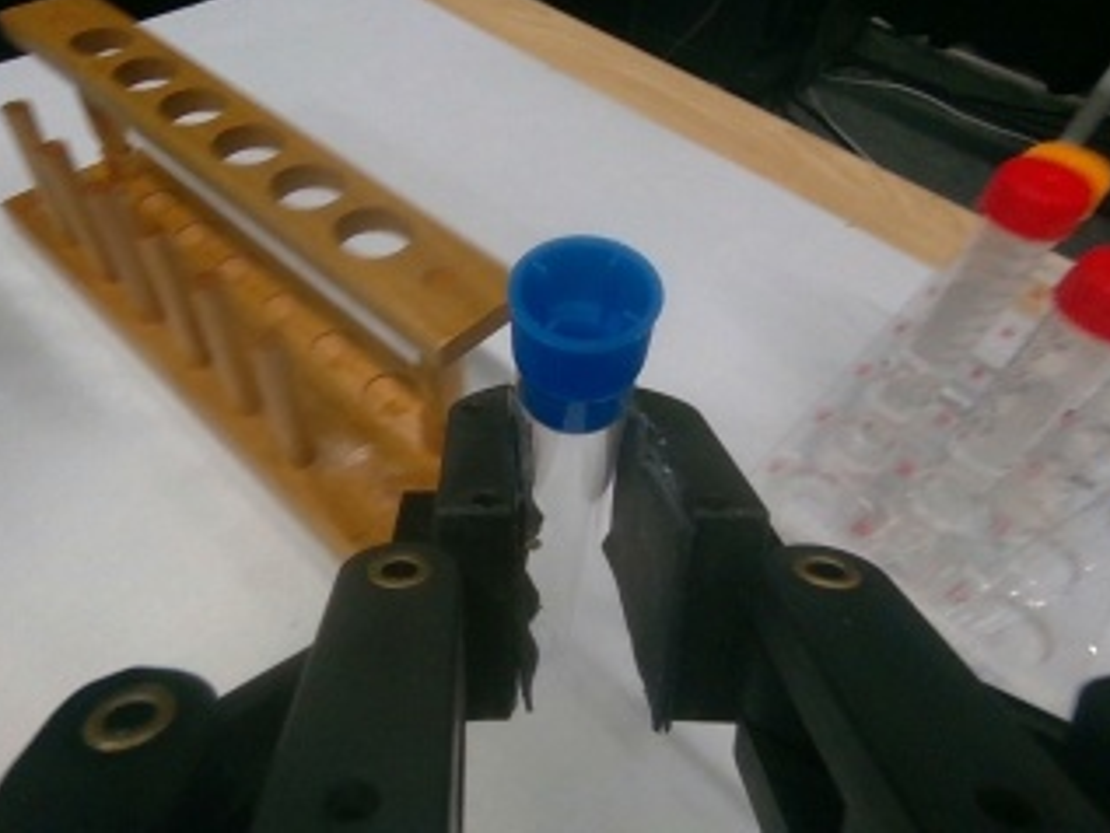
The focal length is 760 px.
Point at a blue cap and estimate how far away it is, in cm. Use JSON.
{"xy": [583, 281], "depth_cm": 7.2}
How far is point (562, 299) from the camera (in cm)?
7.3
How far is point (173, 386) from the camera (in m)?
0.276
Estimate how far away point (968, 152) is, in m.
1.607
